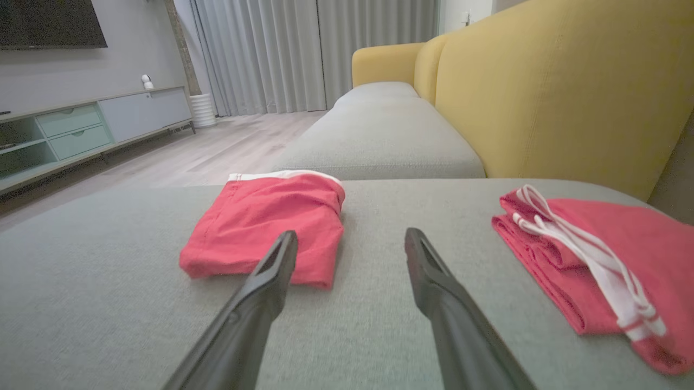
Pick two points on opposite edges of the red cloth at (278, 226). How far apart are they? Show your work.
Actual size ≈ 15.4 cm
Endpoints: (200, 220), (342, 232)
Apparent size = sqrt((342 - 200)^2 + (232 - 220)^2) = 143 px
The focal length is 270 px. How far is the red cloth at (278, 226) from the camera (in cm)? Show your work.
Distance from the camera = focal length * actual size / apparent size = 270 * 15.4 / 143 = 29.1 cm
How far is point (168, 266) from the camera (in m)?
0.29
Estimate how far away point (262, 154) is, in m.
2.02
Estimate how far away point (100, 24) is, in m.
2.17
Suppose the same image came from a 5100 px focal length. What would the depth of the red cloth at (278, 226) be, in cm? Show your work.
Distance from the camera = focal length * actual size / apparent size = 5100 * 15.4 / 143 = 549.2 cm
